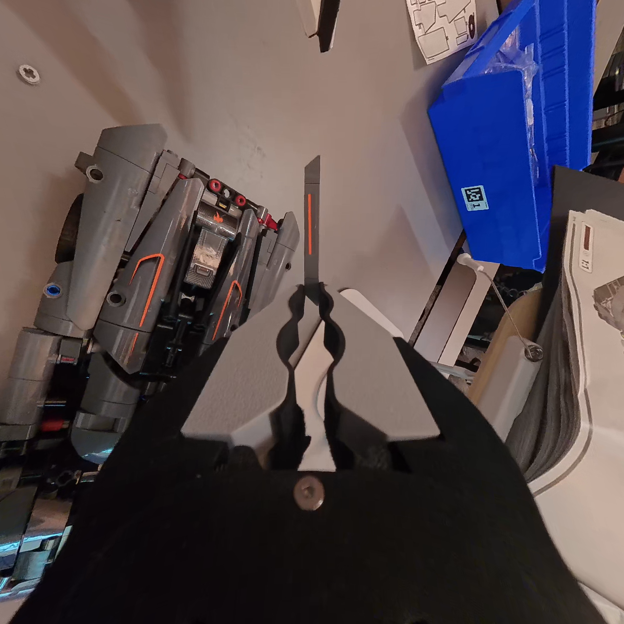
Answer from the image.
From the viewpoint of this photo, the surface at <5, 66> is 5 in away.
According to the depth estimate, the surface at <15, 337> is 6 in from the camera.
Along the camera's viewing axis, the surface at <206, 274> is 6 in out.
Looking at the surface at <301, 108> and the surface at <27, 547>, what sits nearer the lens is the surface at <27, 547>.
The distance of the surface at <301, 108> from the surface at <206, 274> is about 8 in.
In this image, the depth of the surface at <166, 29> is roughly 7 in.
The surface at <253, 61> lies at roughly 8 in from the camera.
